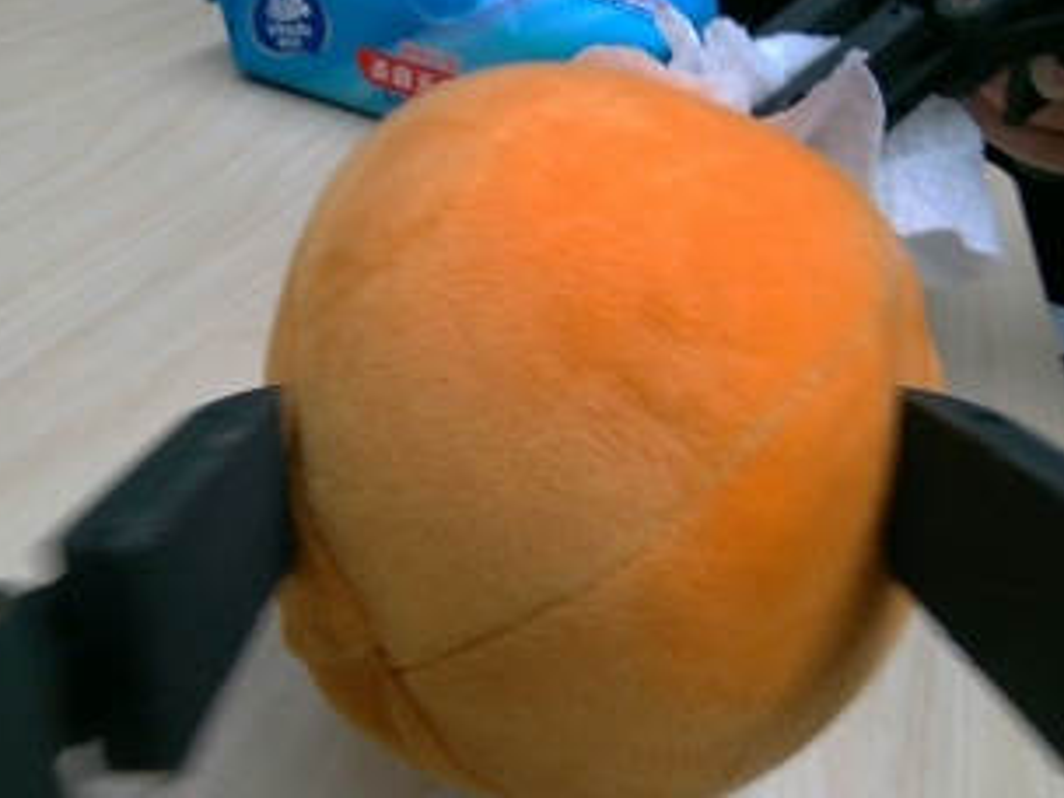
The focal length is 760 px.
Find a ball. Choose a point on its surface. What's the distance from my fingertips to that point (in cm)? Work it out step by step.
Where the fingertips would meet: at (585, 392), depth ≈ 11.2 cm
Ball: at (582, 309), depth ≈ 7.5 cm
Forward = object depth - fingertip depth = 7.5 - 11.2 = -3.7 cm
Right of the fingertips ≈ -0.3 cm
Down from the fingertips ≈ -0.9 cm
Distance = √(forward² + right² + down²) = √((-3.7)² + (-0.3)² + (-0.9)²) = 3.8 cm
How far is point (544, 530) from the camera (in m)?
0.081
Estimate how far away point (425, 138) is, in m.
0.088
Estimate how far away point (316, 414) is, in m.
0.082
